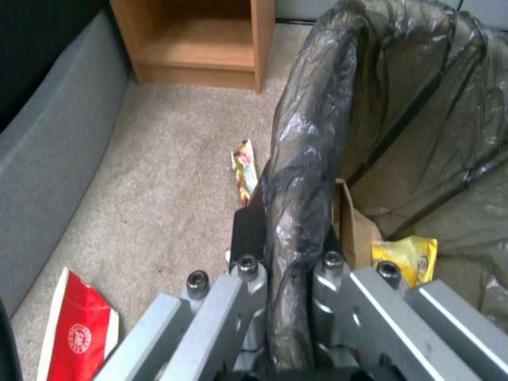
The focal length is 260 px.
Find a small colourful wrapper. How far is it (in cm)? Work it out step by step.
Pixel: (244, 171)
Edge pixels: (233, 173), (256, 169)
Size in pixels = sqrt((256 - 233)^2 + (173 - 169)^2) = 23 px
Physical size: about 5.2 cm
Distance = focal length * physical size / size in pixels = 260 * 5.2 / 23 = 58.8 cm
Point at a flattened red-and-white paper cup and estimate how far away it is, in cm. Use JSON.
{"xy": [76, 328], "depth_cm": 49.0}
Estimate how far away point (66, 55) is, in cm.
59.6
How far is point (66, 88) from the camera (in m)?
0.580
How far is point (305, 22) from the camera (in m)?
0.948
